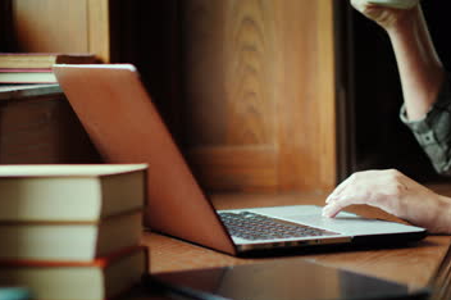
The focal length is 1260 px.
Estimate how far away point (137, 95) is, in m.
1.22
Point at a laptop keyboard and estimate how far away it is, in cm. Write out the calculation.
Location: (265, 227)
Edge pixels: (222, 221), (337, 233)
Size in pixels = sqrt((337 - 222)**2 + (233 - 221)**2) = 116 px
Physical size ~ 13.0 cm
Distance = focal length * physical size / size in pixels = 1260 * 13.0 / 116 = 141.2 cm
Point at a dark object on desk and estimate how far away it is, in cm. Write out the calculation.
Location: (286, 290)
Edge pixels: (150, 280), (427, 295)
Size in pixels = sqrt((427 - 150)**2 + (295 - 280)**2) = 277 px
Physical size ~ 24.3 cm
Distance = focal length * physical size / size in pixels = 1260 * 24.3 / 277 = 110.5 cm
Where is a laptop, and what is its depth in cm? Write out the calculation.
Location: (181, 190)
Edge pixels: (55, 75), (419, 239)
Size in pixels = sqrt((419 - 55)**2 + (239 - 75)**2) = 399 px
Physical size ~ 42.1 cm
Distance = focal length * physical size / size in pixels = 1260 * 42.1 / 399 = 132.9 cm
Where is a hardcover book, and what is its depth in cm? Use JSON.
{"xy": [23, 239], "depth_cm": 109.1}
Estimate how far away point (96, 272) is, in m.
1.08
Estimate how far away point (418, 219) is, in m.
1.46
